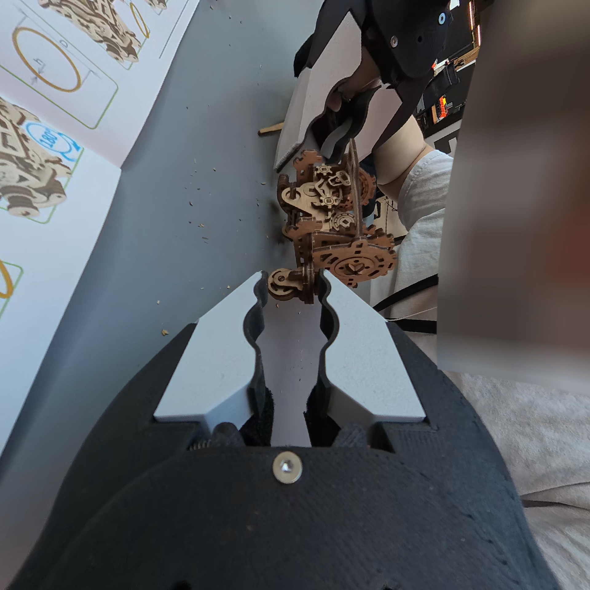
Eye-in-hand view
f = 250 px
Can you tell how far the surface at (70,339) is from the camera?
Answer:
9.2 centimetres
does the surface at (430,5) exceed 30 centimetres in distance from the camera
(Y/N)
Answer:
N
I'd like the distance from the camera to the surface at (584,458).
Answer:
18.8 centimetres
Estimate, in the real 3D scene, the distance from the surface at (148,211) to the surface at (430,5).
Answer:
23.5 centimetres
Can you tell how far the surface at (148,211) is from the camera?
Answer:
12.1 centimetres
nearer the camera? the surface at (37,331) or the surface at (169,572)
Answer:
the surface at (169,572)
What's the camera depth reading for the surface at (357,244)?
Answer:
13.9 centimetres
